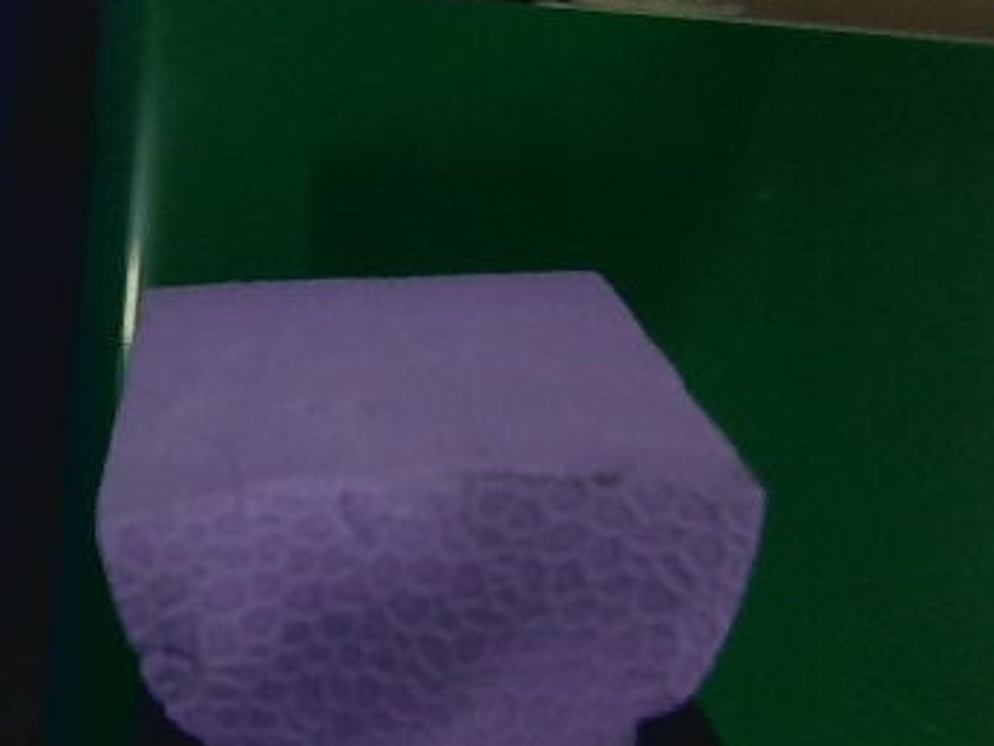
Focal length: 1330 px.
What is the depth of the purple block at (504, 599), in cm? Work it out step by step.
Real size ≈ 6.2 cm
Edge pixels: (116, 599), (739, 599)
Size in the image = 739 - 116 = 623 px
Distance = focal length × real size / size in the image = 1330 × 6.2 / 623 = 13.2 cm
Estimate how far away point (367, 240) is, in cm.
23.3
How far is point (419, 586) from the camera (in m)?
0.133
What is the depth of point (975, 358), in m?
0.238
